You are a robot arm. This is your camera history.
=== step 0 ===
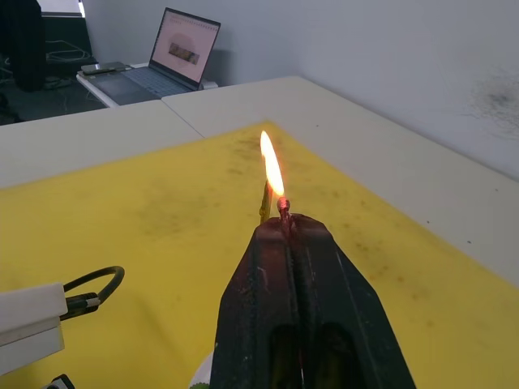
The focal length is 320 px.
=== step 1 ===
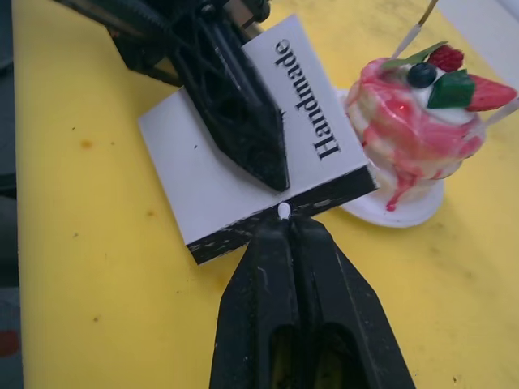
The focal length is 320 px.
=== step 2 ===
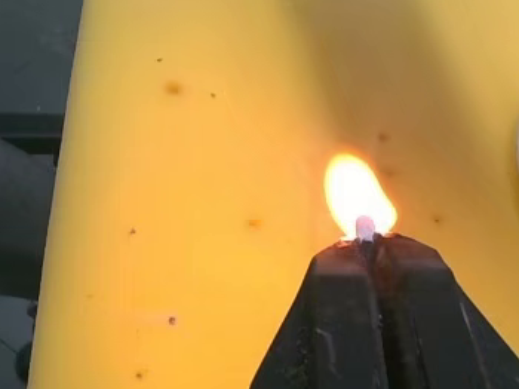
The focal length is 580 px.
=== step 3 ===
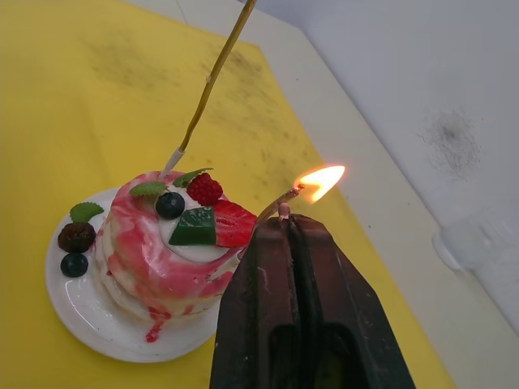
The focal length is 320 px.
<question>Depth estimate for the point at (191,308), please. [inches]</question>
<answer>7 inches.</answer>
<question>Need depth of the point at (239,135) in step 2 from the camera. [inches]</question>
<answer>8 inches.</answer>
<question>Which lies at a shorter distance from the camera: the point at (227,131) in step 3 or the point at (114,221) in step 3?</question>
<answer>The point at (114,221) in step 3.</answer>
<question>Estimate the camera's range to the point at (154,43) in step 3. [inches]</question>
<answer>15 inches.</answer>
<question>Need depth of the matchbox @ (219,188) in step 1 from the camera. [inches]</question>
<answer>5 inches.</answer>
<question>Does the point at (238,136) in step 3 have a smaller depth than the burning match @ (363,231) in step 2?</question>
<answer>No.</answer>
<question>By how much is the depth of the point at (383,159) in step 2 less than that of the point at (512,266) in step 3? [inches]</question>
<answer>11 inches.</answer>
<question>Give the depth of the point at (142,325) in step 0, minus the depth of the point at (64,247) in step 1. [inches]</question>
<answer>4 inches.</answer>
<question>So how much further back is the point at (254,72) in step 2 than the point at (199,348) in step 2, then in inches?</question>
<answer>2 inches.</answer>
